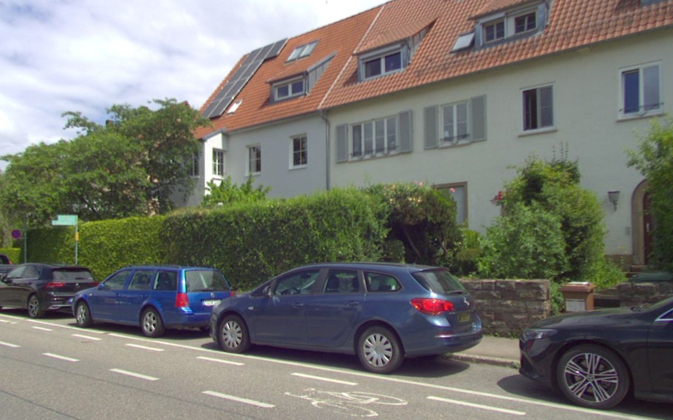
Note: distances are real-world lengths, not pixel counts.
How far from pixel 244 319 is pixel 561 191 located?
717 centimetres

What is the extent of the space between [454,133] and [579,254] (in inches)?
540

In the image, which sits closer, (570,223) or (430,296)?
(430,296)

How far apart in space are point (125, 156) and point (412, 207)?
12.8 metres

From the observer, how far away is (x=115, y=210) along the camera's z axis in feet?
70.7

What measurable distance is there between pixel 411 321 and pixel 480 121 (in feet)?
46.1

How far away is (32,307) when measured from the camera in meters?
13.7

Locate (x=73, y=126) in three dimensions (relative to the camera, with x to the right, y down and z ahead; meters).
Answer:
(-12.64, -3.93, 25.70)

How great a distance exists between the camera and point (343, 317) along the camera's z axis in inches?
308

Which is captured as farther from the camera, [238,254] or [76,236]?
[76,236]

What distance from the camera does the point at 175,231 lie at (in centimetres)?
1646

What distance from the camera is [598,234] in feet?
38.3

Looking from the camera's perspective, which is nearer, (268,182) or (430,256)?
(430,256)

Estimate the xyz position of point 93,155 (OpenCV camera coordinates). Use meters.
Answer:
(-9.32, -2.07, 20.55)

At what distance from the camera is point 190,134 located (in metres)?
24.8

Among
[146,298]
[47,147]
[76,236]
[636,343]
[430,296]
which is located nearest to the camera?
[636,343]

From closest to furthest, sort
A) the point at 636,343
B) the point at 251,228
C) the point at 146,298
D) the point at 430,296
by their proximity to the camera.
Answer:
the point at 636,343
the point at 430,296
the point at 146,298
the point at 251,228

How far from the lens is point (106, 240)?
1885cm

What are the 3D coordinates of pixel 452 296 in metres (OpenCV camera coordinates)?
(1.52, 1.13, 7.59)

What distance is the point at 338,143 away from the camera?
23.5 metres

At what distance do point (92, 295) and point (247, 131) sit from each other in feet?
51.1

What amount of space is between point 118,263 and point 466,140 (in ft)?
42.0

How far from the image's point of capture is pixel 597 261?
1223 centimetres
